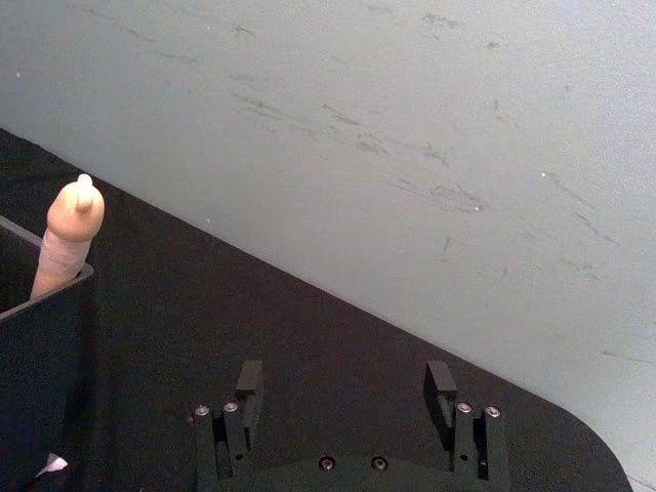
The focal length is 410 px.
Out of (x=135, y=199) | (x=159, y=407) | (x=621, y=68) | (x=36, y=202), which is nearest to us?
(x=159, y=407)

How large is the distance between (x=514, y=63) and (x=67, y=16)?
0.460 meters

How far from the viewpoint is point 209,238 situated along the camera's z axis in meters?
0.454

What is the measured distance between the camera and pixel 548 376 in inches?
16.26

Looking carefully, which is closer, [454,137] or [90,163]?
[454,137]

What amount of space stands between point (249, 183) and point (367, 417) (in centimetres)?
26.4

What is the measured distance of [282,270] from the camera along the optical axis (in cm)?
46.5

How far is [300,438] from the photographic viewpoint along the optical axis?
0.290 meters

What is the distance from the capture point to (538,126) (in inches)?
13.36

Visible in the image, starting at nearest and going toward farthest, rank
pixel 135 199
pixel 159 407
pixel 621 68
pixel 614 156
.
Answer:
pixel 159 407 < pixel 621 68 < pixel 614 156 < pixel 135 199

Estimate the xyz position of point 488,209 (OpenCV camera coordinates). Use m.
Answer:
(0.151, -0.034, 0.375)

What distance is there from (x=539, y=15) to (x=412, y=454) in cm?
35.6

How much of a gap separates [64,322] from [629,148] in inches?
15.90

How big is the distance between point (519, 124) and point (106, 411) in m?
0.382

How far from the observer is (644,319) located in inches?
14.41

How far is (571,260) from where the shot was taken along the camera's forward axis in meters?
0.368

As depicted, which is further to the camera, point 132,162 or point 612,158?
point 132,162

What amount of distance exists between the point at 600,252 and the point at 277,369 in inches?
11.89

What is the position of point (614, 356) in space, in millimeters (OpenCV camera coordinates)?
(278, 106, 386)

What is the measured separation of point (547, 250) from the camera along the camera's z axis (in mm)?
371

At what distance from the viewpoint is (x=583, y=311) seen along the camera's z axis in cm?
38.0

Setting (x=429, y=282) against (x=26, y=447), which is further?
(x=429, y=282)

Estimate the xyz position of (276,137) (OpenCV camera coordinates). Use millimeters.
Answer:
(-51, -111, 413)
